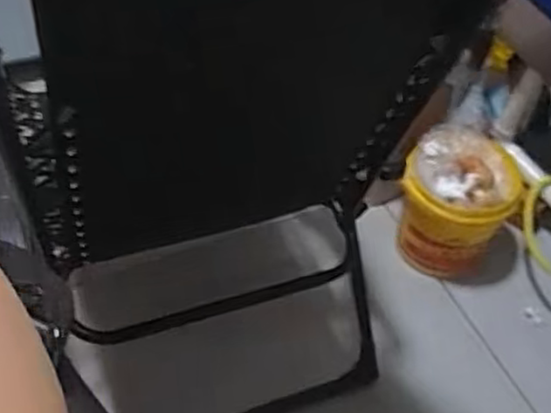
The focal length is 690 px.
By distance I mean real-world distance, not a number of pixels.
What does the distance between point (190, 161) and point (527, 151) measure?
3.951 feet

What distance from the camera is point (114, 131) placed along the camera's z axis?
101.2cm

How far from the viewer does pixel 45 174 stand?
2.790 feet

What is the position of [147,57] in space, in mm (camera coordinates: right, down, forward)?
(-158, -180, 892)

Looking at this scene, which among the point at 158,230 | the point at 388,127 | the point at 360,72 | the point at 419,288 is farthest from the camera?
the point at 419,288

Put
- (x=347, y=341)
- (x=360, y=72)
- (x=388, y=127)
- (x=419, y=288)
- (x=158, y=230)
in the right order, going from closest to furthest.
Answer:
(x=360, y=72) < (x=388, y=127) < (x=158, y=230) < (x=347, y=341) < (x=419, y=288)

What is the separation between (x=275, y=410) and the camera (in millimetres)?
1501

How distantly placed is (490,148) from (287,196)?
73.8 centimetres

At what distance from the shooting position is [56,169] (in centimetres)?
84.7

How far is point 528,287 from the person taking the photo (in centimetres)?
179.2

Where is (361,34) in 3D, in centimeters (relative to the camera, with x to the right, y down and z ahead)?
(10.7, -20.9, 89.5)

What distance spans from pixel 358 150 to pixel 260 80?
9.65 inches

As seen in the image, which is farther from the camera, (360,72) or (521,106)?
(521,106)

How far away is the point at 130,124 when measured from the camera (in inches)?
39.50

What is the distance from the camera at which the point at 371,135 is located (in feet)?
3.529

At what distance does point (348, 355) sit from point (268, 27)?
2.757 feet

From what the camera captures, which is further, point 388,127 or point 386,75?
point 388,127

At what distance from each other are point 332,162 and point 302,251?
67.5 cm

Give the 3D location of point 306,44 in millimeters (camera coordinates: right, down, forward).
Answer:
(40, -198, 901)

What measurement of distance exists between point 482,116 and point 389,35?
50.64 inches

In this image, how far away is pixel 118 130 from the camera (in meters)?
1.013

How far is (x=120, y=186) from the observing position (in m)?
1.103
